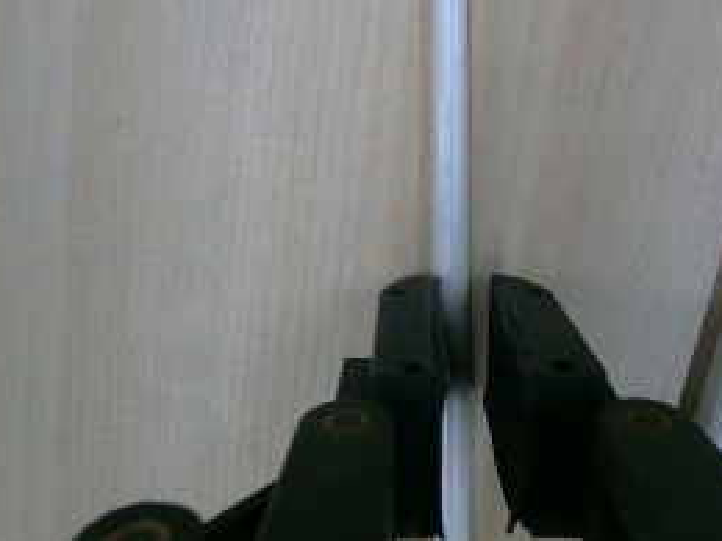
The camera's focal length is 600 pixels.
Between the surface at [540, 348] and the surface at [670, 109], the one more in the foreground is the surface at [540, 348].
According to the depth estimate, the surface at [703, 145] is 10.1 cm from the camera.
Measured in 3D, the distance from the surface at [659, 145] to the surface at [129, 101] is 9.3 cm.
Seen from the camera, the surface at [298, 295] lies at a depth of 11.1 cm.
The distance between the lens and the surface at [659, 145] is 10.2 cm.
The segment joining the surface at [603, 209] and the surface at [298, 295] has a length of 5.7 cm.
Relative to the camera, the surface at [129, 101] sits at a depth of 10.8 cm.
